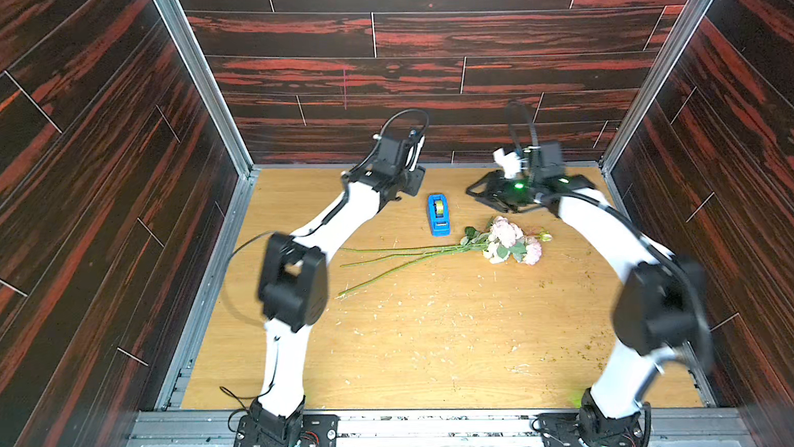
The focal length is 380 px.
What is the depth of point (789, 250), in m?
0.655
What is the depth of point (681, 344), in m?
0.517
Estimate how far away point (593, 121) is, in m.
1.115
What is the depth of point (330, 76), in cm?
98.1
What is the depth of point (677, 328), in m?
0.497
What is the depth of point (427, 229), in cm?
106.5
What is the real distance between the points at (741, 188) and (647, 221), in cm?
31.9
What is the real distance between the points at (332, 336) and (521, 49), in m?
0.825
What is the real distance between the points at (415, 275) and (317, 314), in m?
0.430
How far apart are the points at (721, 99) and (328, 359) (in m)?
1.017
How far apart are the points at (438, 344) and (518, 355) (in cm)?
18.2
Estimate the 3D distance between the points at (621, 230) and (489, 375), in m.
0.454
